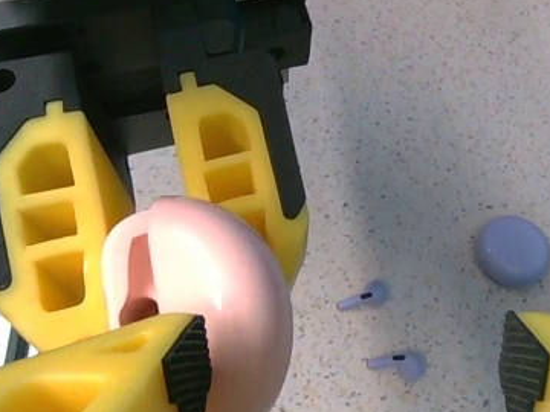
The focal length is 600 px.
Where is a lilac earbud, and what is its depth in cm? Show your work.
Pixel: (410, 362)
Edges: (368, 366), (425, 366)
Span in the image = 425 − 368 = 57 px
True span ≈ 3.3 cm
Distance = focal length × true span / span in the image = 600 × 3.3 / 57 = 34.7 cm
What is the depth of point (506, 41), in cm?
55.1
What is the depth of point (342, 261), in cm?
40.1
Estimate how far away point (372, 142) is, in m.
0.466
